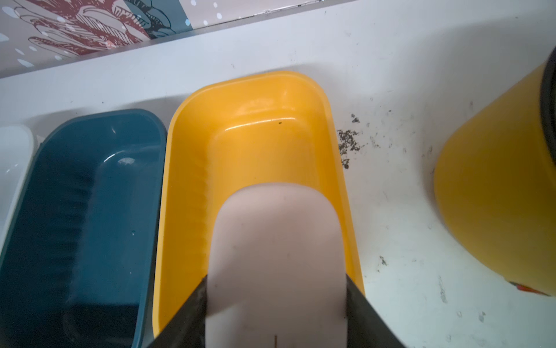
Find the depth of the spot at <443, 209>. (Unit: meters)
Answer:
0.188 m
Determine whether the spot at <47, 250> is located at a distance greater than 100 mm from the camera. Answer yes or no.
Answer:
yes
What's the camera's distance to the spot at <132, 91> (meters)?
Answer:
0.316 m
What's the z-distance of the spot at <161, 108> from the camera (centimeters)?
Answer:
29.7 cm
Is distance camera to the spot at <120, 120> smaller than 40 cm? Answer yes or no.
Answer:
yes
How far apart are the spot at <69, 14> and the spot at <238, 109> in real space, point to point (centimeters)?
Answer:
37.0 cm
